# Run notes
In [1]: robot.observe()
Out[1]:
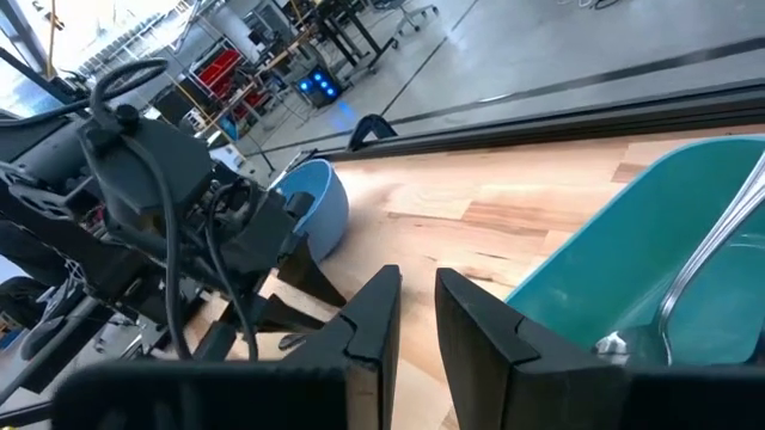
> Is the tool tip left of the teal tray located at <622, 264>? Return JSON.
{"estimate": true}
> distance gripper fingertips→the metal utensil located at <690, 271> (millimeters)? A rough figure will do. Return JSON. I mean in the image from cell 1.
{"estimate_mm": 132}
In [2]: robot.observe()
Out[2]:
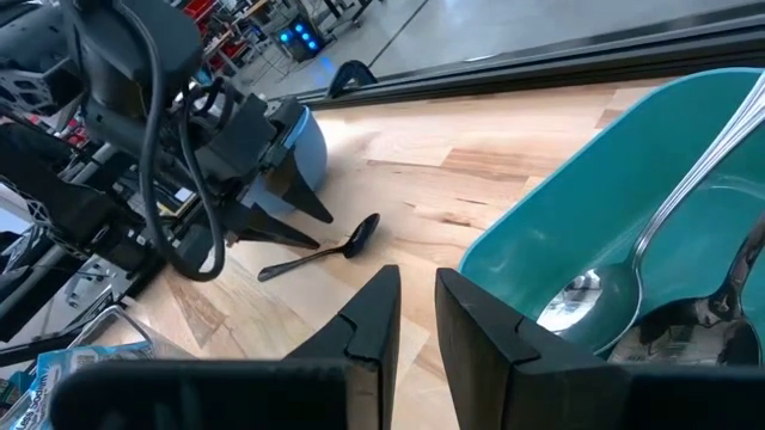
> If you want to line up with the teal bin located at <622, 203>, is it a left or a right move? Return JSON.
{"estimate": "right"}
